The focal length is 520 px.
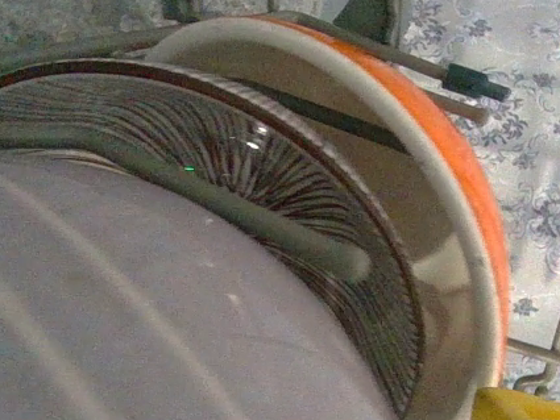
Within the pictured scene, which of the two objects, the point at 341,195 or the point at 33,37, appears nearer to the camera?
the point at 341,195

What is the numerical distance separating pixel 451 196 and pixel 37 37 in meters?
0.126

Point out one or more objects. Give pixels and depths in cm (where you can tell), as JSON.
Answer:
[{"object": "pale bowl", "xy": [90, 353]}, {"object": "orange bowl", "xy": [459, 195], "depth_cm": 9.6}]

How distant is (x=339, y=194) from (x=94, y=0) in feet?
0.378

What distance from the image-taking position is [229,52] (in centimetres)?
11.8

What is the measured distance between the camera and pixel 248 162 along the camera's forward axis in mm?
102

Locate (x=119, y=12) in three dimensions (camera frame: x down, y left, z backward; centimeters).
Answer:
(-6.6, 5.3, -17.5)

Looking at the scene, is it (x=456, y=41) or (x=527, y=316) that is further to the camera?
(x=456, y=41)

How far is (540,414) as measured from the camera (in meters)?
0.076

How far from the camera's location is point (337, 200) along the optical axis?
100 mm

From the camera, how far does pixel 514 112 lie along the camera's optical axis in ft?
1.058

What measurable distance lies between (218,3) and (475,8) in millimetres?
202

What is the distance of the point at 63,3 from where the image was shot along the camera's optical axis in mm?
158

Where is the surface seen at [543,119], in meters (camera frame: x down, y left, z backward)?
(-0.057, -0.166, -0.314)

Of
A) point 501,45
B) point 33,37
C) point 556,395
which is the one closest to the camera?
point 33,37

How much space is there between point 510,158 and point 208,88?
0.907 feet

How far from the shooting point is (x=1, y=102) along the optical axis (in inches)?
4.03

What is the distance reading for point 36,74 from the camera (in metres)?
0.099
